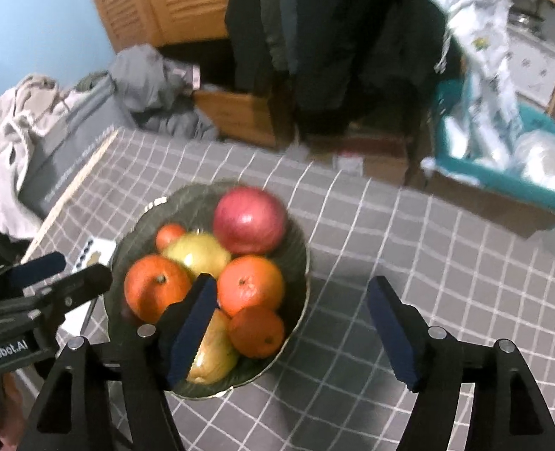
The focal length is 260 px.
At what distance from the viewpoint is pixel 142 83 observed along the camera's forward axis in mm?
607

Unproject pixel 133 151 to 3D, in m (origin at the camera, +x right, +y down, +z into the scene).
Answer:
(-0.277, -0.136, 0.431)

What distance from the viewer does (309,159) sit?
0.693 metres

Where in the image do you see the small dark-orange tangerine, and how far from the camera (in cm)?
(256, 331), 18.7 cm

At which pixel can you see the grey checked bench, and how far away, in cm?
(451, 278), 22.8 cm

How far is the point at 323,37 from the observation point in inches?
14.13

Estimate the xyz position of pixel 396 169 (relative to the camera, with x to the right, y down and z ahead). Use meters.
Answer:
(0.298, -0.140, 0.600)

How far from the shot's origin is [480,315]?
0.673ft

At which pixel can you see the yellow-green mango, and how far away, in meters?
[213, 348], 0.190 meters

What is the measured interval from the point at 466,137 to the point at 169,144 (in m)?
0.548

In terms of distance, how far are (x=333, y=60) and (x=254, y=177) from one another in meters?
0.276

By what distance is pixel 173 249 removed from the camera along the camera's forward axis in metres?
0.250

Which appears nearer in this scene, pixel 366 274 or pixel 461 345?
pixel 461 345

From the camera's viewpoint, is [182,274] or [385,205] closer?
[182,274]

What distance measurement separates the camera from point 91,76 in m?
0.501

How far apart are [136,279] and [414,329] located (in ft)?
0.663

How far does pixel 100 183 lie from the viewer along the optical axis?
1.355 feet

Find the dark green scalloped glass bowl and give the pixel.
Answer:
(300,255)

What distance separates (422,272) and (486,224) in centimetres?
10.9

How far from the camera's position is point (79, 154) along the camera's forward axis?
43.1 centimetres
